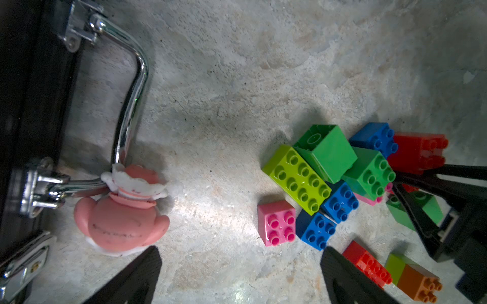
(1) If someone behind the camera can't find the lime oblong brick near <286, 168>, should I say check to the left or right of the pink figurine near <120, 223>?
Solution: right
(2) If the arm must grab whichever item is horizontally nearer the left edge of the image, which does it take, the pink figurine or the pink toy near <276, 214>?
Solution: the pink figurine
